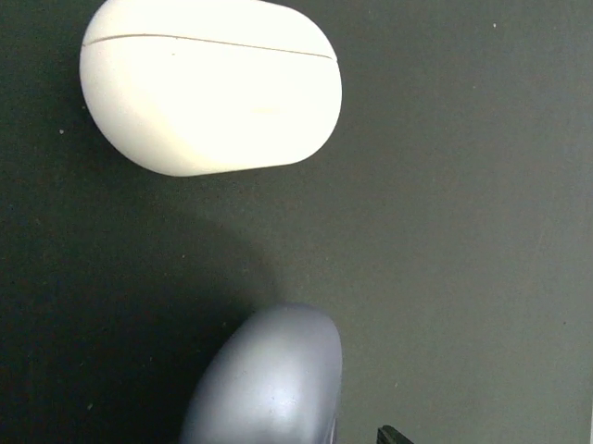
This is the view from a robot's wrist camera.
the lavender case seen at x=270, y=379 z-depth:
95 mm
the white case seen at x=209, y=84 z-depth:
84 mm
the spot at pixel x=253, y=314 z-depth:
122 mm
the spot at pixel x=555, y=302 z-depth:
361 mm
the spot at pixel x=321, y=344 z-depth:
108 mm
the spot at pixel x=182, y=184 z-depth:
103 mm
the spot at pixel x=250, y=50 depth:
90 mm
